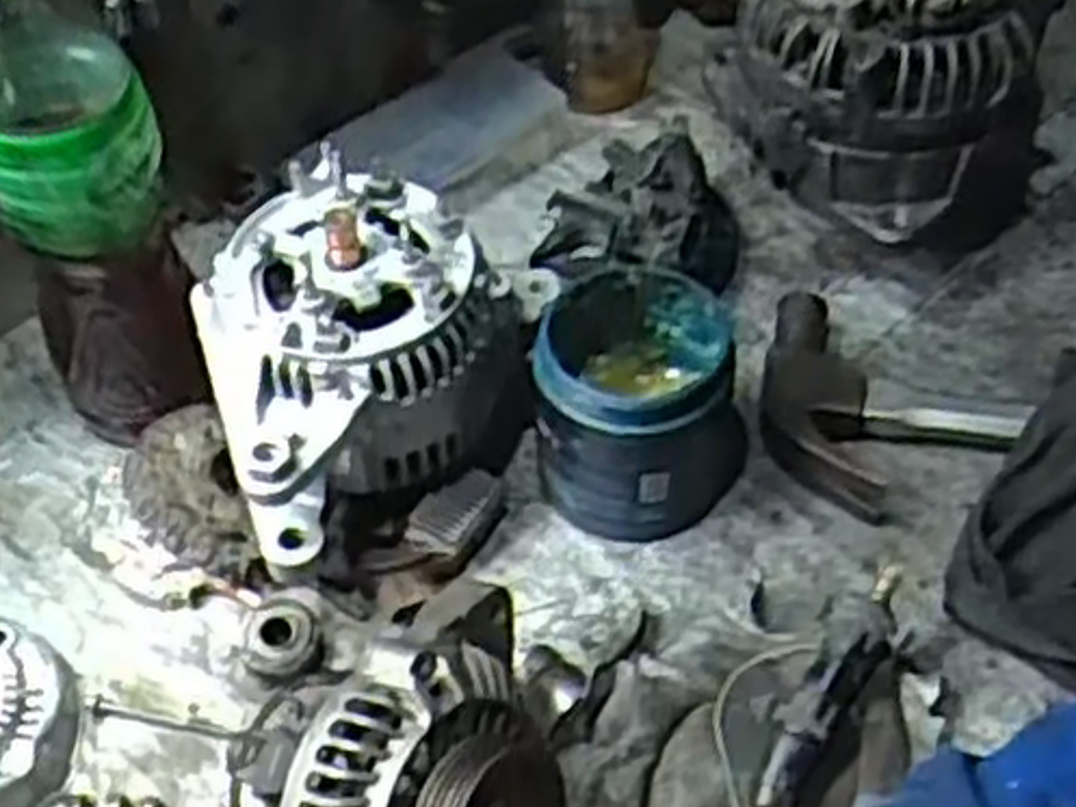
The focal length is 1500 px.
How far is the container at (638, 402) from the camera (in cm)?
72.1
